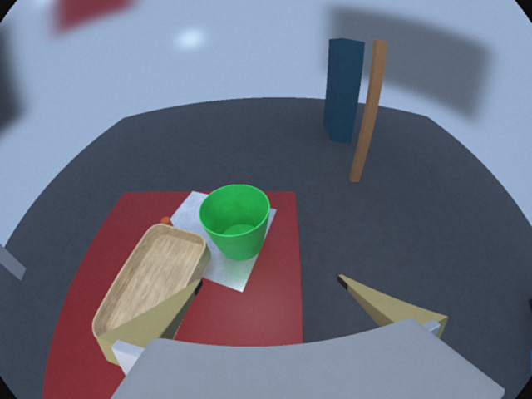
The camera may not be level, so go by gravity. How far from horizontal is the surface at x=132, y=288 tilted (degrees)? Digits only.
0
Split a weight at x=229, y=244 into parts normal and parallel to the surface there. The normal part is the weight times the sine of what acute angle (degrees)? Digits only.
8
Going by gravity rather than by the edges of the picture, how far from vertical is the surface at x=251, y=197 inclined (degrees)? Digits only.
7
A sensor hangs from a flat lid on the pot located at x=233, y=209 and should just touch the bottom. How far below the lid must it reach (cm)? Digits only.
13.6
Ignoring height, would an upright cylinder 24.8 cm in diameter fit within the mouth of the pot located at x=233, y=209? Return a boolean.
False
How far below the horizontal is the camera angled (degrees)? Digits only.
43
